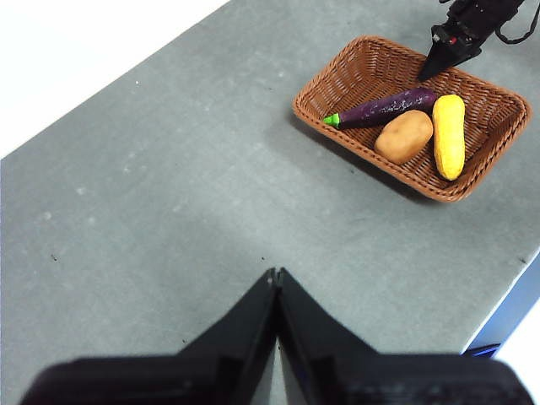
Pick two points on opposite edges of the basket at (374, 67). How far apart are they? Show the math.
Real size ≈ 28.8 cm
Edge pixels: (331, 60), (496, 160)
Apparent size = √((496 − 331)² + (160 − 60)²) = 193 px
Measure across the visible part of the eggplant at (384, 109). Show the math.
Real size ≈ 15.6 cm
Edge pixels: (328, 123), (435, 97)
Apparent size = √((435 − 328)² + (123 − 97)²) = 110 px
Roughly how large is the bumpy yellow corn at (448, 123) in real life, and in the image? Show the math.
Real size ≈ 12.4 cm
Edge pixels: (448, 94), (448, 179)
Apparent size = 179 − 94 = 85 px
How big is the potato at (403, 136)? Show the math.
Real size ≈ 8.2 cm
Edge pixels: (384, 156), (426, 114)
Apparent size = √((426 − 384)² + (156 − 114)²) = 59 px
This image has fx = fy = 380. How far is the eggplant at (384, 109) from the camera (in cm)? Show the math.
Distance = focal length × real size / apparent size = 380 × 15.6 / 110 = 53.9 cm
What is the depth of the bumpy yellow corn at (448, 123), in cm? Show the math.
Distance = focal length × real size / apparent size = 380 × 12.4 / 85 = 55.4 cm
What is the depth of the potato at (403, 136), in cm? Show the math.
Distance = focal length × real size / apparent size = 380 × 8.2 / 59 = 52.8 cm
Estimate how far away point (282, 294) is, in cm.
10.8
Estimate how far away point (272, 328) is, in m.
0.113
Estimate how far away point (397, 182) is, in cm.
55.9
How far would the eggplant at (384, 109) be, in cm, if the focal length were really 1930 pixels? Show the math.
Distance = focal length × real size / apparent size = 1930 × 15.6 / 110 = 273.7 cm
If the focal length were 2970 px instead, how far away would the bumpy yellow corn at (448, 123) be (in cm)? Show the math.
Distance = focal length × real size / apparent size = 2970 × 12.4 / 85 = 433.3 cm
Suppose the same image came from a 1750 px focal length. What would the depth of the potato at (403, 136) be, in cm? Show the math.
Distance = focal length × real size / apparent size = 1750 × 8.2 / 59 = 243.2 cm
